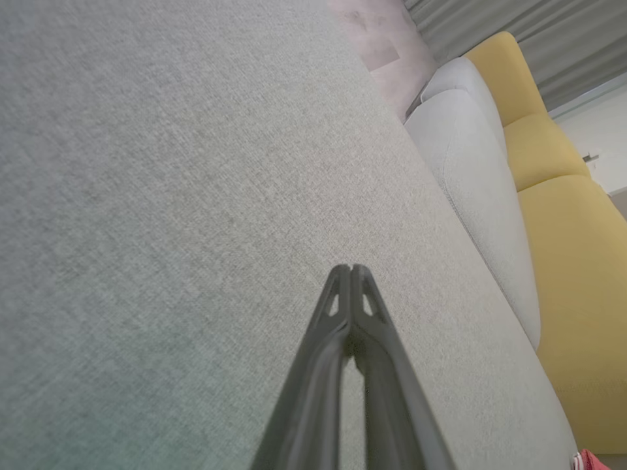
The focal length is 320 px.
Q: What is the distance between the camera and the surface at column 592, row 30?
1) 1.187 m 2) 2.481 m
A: 2
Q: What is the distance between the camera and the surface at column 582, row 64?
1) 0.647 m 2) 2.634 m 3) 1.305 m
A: 2
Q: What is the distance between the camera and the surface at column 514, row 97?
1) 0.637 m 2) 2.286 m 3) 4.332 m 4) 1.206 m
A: 2
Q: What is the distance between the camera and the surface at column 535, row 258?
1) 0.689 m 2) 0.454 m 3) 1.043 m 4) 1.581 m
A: 3
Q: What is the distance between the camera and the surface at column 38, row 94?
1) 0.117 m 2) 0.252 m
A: 1
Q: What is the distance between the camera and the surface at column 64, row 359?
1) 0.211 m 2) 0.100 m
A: 2
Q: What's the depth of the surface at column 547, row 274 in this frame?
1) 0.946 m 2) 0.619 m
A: 1
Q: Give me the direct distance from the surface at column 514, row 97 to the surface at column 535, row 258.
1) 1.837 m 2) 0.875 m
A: 1
